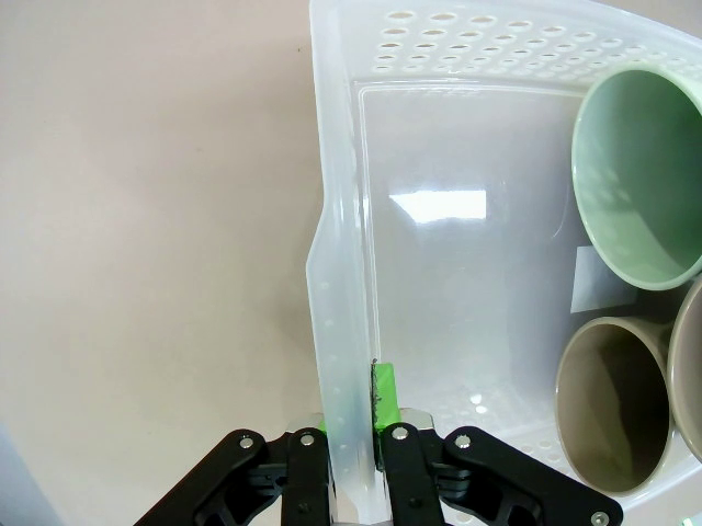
- depth at the spot at pixel x=646, y=246: 6 inches
- farther object (the spot at pixel x=249, y=30 | the spot at pixel x=491, y=38): the spot at pixel x=249, y=30
- Euclidean the spot at pixel x=143, y=479–the spot at pixel x=497, y=382: 11 inches
